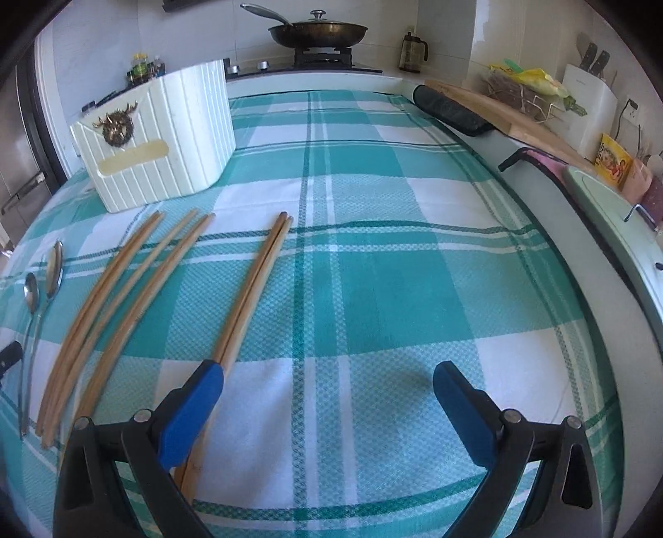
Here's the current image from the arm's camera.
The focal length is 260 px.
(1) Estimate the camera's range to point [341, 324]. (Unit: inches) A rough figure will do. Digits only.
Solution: 5
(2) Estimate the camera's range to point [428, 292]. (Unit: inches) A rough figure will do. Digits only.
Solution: 6
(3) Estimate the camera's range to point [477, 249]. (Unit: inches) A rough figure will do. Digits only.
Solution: 7
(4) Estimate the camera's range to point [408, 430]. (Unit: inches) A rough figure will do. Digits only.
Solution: 4
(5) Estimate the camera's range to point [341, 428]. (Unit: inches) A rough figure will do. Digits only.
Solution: 4
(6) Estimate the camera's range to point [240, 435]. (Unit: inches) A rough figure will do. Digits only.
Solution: 4
